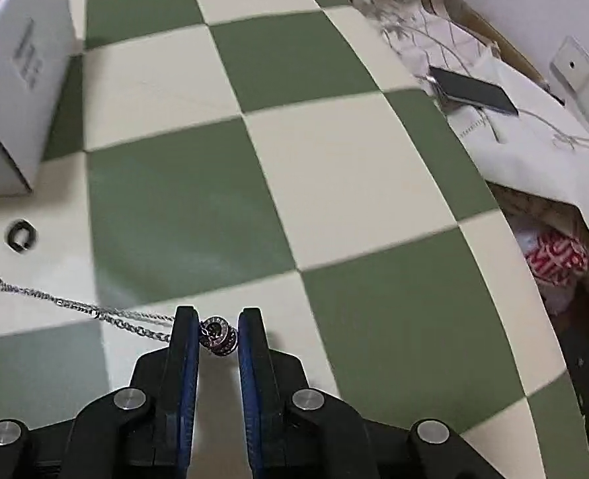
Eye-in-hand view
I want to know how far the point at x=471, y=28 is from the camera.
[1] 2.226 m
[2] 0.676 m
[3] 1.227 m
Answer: [2] 0.676 m
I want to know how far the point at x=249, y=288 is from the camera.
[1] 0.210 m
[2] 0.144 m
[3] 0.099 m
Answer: [2] 0.144 m
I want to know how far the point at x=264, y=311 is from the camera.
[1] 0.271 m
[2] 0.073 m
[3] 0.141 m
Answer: [3] 0.141 m
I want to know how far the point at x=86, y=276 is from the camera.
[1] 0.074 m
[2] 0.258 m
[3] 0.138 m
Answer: [3] 0.138 m
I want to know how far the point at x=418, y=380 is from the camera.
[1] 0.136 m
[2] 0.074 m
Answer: [1] 0.136 m
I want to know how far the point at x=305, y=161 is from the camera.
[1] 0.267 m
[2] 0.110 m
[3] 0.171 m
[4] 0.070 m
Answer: [3] 0.171 m
